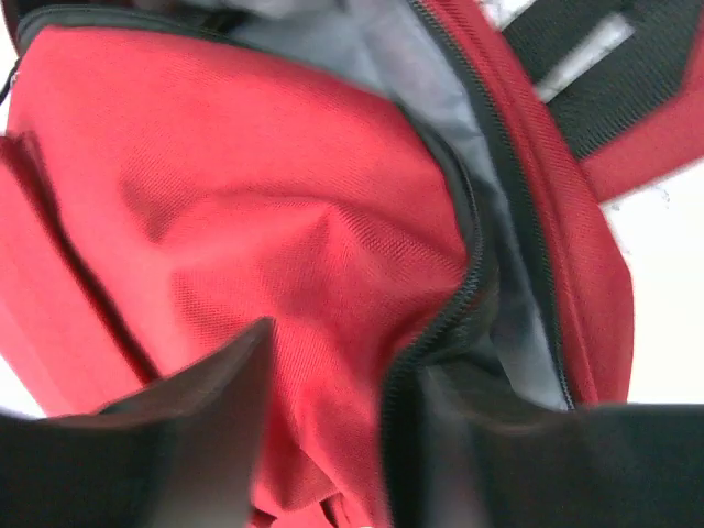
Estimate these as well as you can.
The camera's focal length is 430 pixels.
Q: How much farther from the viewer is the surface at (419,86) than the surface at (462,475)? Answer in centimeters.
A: About 9.8 cm
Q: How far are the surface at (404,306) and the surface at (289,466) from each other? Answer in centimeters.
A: About 7.7 cm
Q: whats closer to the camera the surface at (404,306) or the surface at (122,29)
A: The surface at (404,306)
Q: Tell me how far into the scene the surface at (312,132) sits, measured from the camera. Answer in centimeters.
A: About 14.7 cm
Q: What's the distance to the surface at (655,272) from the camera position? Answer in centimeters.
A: About 16.5 cm
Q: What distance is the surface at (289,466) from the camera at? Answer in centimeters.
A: About 15.8 cm
